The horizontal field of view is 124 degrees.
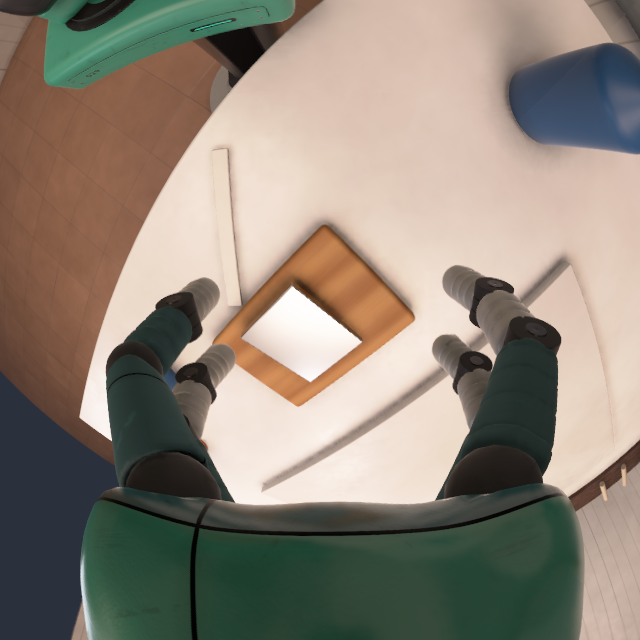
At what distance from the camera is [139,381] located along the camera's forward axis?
0.061 m

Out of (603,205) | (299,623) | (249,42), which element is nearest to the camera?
(299,623)

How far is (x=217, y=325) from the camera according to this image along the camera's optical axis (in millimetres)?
400

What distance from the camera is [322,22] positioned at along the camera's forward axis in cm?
20.5

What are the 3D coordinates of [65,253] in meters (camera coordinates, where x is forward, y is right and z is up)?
(1.234, -1.483, 0.387)

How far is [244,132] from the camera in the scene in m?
0.275

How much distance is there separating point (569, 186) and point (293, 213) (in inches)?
15.25

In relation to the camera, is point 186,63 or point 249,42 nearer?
point 249,42

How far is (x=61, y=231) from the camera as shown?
3.828ft

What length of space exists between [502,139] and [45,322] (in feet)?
8.316

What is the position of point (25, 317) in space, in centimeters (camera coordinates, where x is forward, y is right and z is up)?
(146.4, -227.9, 1.9)

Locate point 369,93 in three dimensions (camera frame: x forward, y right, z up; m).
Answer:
(0.250, 0.054, 0.245)

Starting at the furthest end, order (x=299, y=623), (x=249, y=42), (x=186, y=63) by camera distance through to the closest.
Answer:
(x=186, y=63) → (x=249, y=42) → (x=299, y=623)

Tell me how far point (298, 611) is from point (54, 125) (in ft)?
6.448

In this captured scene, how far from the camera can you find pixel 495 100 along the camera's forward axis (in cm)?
23.7

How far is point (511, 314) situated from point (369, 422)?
45.3cm

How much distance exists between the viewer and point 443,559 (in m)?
0.023

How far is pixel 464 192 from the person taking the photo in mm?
300

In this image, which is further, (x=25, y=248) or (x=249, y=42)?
(x=25, y=248)

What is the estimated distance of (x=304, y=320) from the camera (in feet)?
1.150

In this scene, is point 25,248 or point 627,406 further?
point 25,248

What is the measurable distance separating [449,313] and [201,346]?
14.33 inches

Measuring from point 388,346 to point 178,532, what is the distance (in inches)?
15.78
